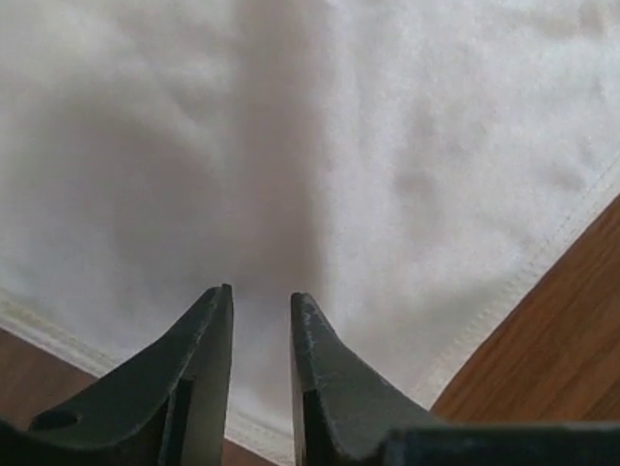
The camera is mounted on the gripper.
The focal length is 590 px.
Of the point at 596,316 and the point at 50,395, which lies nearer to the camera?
The point at 50,395
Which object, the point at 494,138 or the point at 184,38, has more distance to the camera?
The point at 494,138
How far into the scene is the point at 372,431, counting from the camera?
6.9 cm
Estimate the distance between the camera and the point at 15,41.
12.9 cm
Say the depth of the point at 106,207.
14.8 cm
